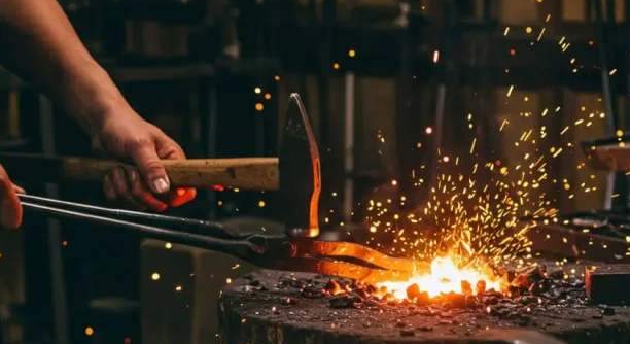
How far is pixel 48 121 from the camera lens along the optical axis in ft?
15.6

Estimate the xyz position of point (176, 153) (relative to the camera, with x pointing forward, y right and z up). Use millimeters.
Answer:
(2558, -256, 33)

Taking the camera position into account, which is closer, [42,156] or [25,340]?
[42,156]

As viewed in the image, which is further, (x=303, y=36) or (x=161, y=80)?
(x=303, y=36)

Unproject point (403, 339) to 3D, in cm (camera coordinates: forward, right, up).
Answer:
(222, 14, -27)

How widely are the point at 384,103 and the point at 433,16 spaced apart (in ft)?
1.65

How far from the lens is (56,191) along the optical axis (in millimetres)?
4793

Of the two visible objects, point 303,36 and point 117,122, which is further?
point 303,36

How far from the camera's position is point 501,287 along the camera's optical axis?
8.74 feet

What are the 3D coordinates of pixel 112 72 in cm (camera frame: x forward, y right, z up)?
(490, -71, 35)

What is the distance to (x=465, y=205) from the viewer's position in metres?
5.61

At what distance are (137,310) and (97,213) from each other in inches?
114

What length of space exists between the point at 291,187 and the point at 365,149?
400 cm

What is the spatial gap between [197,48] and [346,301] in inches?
124

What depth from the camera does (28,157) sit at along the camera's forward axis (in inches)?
103

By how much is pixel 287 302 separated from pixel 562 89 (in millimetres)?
3319

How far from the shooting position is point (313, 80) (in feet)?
21.3

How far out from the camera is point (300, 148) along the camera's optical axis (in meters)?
2.41

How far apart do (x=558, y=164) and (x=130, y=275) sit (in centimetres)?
185

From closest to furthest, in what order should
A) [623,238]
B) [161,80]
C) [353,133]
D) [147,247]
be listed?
[623,238], [147,247], [161,80], [353,133]

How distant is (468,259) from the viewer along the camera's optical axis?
286cm

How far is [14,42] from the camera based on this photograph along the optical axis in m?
2.57

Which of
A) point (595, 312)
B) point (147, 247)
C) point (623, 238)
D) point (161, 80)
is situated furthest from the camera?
point (161, 80)
